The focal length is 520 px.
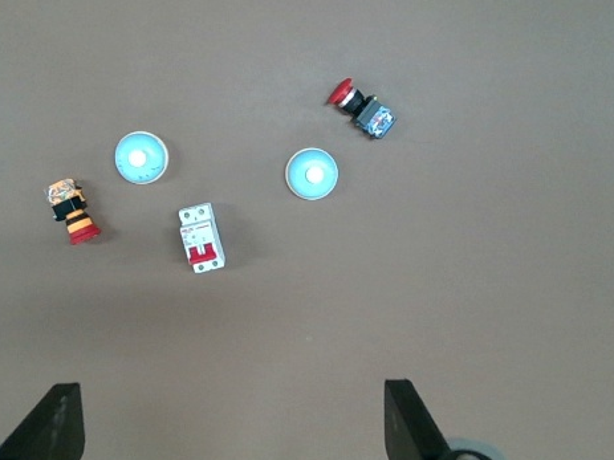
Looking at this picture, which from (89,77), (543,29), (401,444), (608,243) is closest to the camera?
(401,444)

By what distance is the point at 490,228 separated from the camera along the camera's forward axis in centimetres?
68.0

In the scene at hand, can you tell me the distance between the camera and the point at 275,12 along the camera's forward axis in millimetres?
608

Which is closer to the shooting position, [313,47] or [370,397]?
[313,47]

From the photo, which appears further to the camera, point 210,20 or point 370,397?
point 370,397

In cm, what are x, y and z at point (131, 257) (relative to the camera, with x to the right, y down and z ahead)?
(-22.1, 3.5, 63.6)

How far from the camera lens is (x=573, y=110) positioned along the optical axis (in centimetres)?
66.8

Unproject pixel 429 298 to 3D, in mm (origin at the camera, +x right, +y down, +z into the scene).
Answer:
(157, 89, 686)

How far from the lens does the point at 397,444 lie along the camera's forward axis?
141 millimetres

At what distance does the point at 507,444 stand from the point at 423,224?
329 millimetres

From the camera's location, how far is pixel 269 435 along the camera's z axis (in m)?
0.693

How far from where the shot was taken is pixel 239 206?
2.101 ft

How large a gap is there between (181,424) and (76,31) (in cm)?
51.7

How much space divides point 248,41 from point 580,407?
65.5cm

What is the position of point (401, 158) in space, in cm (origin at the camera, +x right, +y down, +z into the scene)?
(11.7, -9.1, 65.3)

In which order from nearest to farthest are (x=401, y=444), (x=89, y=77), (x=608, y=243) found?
(x=401, y=444), (x=89, y=77), (x=608, y=243)

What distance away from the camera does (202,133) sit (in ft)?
2.038

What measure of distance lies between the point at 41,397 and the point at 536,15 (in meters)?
0.794

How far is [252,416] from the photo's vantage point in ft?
2.250

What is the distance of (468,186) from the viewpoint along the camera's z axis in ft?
2.192

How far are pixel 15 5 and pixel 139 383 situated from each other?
0.495 metres

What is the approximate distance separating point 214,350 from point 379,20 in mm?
465
